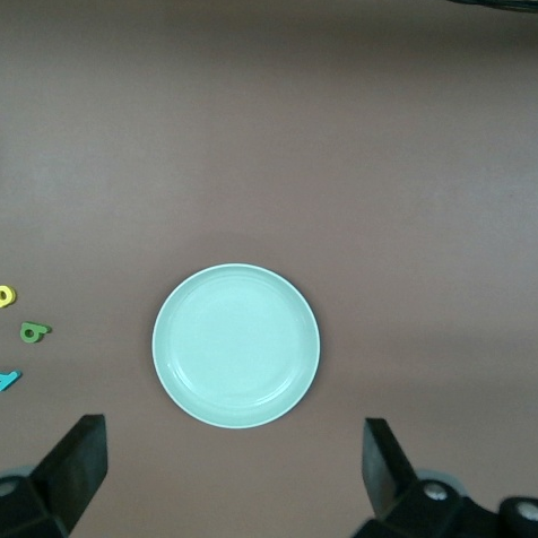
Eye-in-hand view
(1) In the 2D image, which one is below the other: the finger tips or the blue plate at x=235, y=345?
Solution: the finger tips
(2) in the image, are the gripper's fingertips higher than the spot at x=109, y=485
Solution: yes
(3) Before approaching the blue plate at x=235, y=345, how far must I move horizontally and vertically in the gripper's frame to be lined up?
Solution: left: 1.0 inches, down: 3.1 inches
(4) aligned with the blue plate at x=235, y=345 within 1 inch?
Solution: no
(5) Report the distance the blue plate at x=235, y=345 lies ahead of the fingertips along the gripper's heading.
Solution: 14.5 inches
